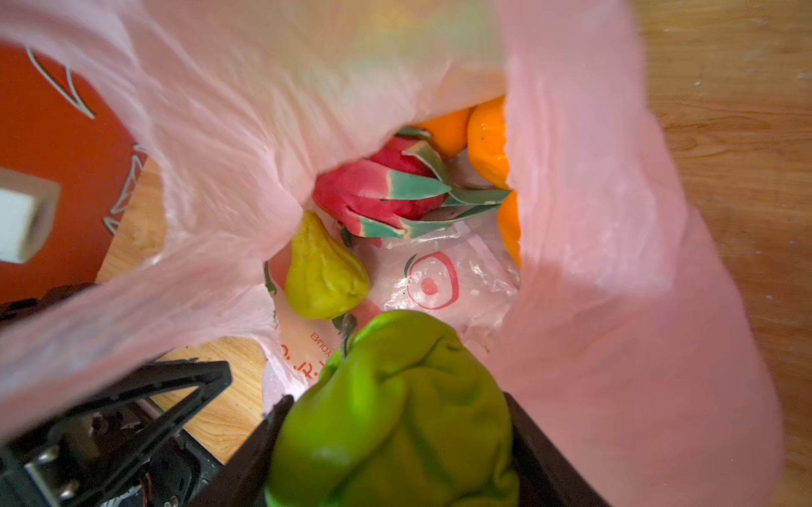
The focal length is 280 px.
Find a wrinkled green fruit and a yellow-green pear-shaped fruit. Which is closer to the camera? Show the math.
Wrinkled green fruit: pixel (396, 417), depth ≈ 6.6 cm
Yellow-green pear-shaped fruit: pixel (322, 271), depth ≈ 22.7 cm
Comparison: 6.6 < 22.7
Closer to the camera: wrinkled green fruit
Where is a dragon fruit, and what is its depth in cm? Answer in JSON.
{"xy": [373, 188], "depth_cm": 20.7}
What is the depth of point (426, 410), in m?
0.070
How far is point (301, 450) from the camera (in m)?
0.067
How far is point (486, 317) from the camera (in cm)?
22.6
